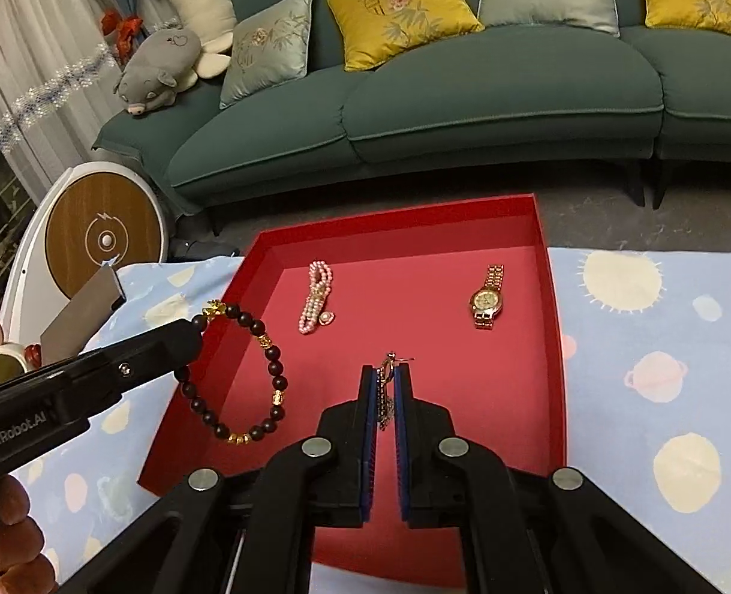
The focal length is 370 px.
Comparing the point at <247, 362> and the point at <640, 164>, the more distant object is the point at <640, 164>.
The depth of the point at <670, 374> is 160 millimetres.
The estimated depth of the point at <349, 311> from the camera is 291 millimetres.
